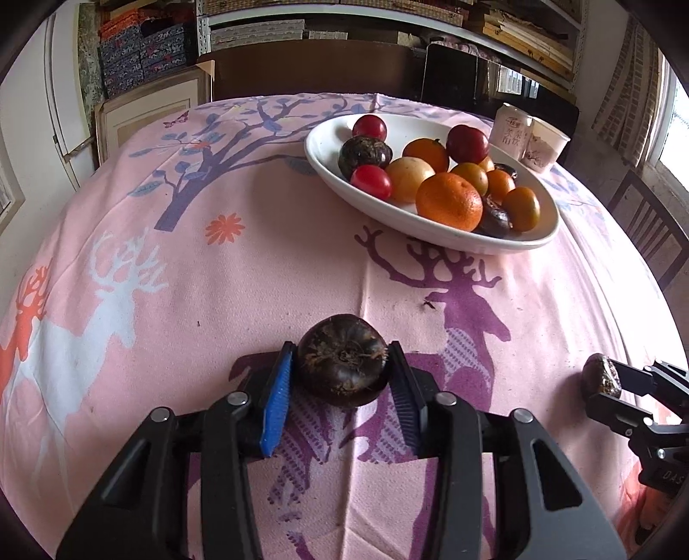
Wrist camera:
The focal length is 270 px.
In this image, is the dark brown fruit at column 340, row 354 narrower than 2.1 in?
Yes.
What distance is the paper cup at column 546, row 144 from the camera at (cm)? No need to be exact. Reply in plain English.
The distance between the lens and the paper cup at column 546, row 144 is 28 cm.
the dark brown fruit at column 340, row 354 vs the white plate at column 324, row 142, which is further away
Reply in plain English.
From the camera's viewpoint, the farther of the dark brown fruit at column 340, row 354 and the white plate at column 324, row 142 is the white plate.
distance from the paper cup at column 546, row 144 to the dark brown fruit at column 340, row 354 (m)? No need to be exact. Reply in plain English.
The distance from the paper cup at column 546, row 144 to the dark brown fruit at column 340, row 354 is 0.44 m.
